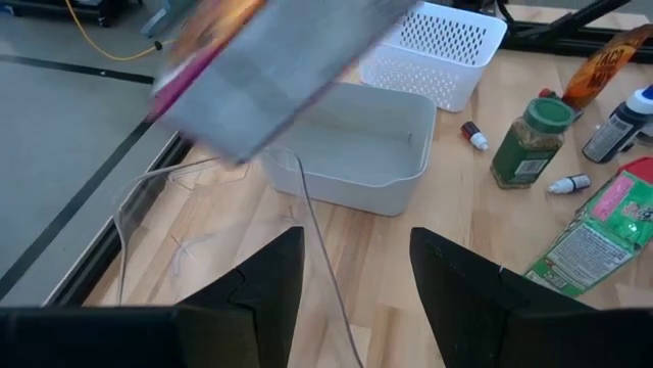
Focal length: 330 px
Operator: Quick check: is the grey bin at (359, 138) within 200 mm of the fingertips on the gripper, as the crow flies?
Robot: no
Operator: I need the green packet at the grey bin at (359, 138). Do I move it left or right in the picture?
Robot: left
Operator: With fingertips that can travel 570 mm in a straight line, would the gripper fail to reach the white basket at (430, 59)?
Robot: no
